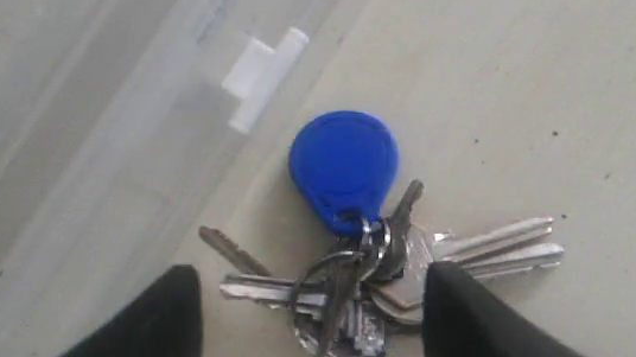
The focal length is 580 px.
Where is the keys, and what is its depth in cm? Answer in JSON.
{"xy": [379, 275], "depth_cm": 15.9}
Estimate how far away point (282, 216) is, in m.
0.173
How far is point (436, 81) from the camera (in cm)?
17.2
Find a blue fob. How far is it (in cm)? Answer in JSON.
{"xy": [344, 169], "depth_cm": 15.7}
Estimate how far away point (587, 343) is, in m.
0.153
